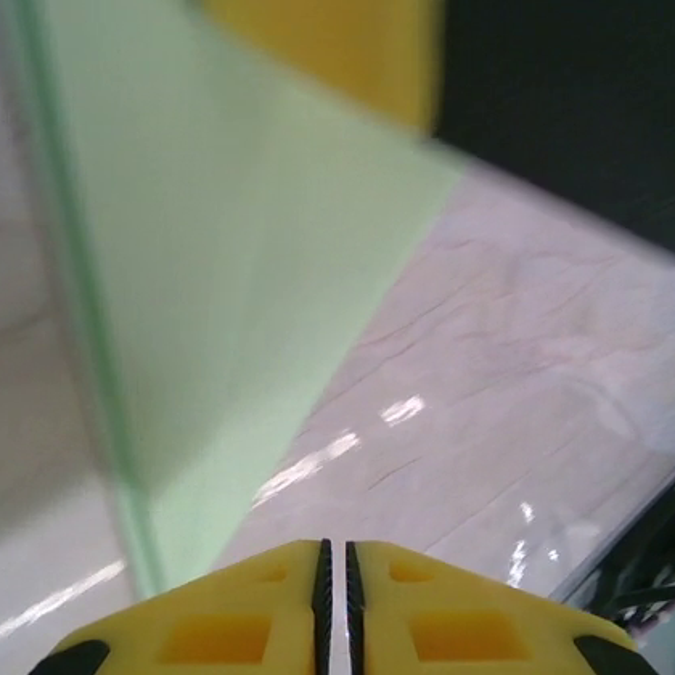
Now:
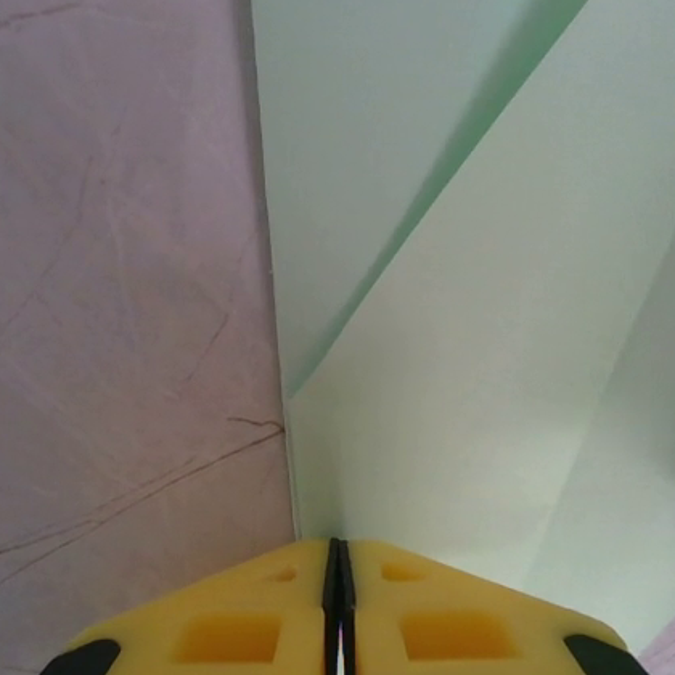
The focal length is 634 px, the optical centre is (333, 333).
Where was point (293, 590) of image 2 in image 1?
on the gripper
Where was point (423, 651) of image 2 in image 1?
on the gripper
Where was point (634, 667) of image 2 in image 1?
on the gripper
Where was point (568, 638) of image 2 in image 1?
on the gripper
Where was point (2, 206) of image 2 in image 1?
out of view
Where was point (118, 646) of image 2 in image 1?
on the gripper
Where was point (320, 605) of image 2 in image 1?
on the gripper
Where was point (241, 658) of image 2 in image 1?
on the gripper
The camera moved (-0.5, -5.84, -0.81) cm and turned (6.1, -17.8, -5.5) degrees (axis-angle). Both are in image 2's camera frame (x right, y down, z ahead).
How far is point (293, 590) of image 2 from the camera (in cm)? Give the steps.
Match in image 1: it moves with the camera, so can't triangulate
Depth by eye ≈ 7.2 cm
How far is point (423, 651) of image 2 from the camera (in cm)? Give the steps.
Match in image 1: it moves with the camera, so can't triangulate
Depth by eye ≈ 7.0 cm
